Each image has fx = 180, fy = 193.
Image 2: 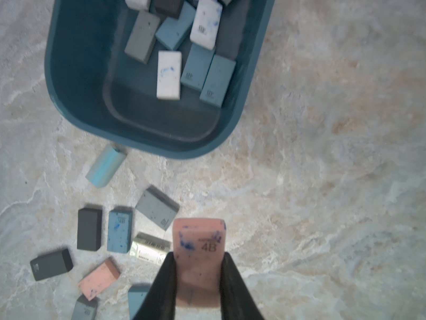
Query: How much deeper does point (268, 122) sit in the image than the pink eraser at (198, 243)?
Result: Approximately 12.1 centimetres.
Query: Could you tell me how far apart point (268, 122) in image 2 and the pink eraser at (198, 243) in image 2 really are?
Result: Approximately 15.7 centimetres.
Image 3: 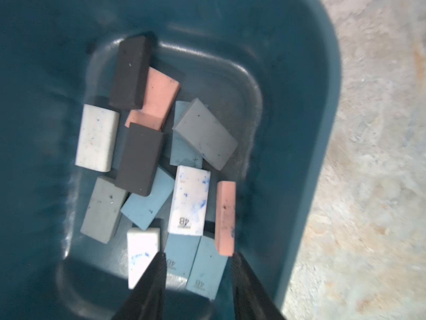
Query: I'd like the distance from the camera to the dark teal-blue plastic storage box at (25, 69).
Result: Approximately 9.1 centimetres.
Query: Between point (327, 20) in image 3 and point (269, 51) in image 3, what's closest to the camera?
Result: Point (327, 20) in image 3.
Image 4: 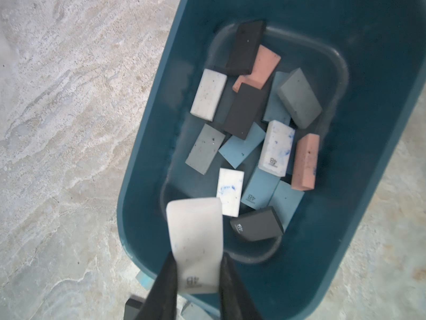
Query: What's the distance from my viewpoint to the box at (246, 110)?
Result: Approximately 16.9 centimetres.
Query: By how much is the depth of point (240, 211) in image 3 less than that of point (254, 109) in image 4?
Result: 2.6 centimetres.
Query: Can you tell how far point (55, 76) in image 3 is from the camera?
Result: Approximately 10.8 centimetres.
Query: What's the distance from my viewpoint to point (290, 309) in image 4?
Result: Approximately 13.5 centimetres.
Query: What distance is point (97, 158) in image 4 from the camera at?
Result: Approximately 21.2 centimetres.
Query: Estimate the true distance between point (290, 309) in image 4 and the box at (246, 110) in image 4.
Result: Approximately 15.0 centimetres.
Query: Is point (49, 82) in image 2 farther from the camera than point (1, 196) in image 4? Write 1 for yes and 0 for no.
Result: 0
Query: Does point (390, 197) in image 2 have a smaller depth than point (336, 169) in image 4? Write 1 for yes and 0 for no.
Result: 0
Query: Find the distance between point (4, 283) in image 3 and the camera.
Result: Approximately 10.3 centimetres.
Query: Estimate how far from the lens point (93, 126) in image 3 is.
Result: Approximately 12.5 centimetres.
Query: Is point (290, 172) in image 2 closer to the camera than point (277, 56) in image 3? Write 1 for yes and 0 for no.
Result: 0
